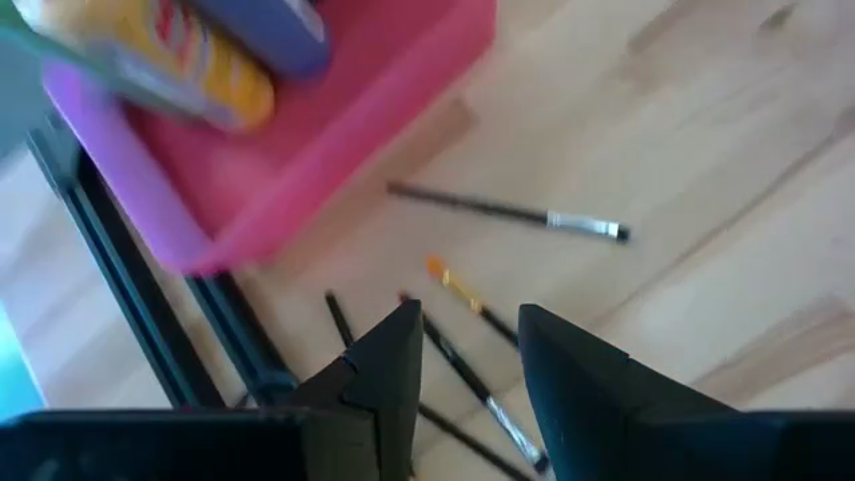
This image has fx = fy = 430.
The Euclidean distance from the gripper fingertips to the thin dark paintbrush seen at column 551, row 219 is 167 mm.
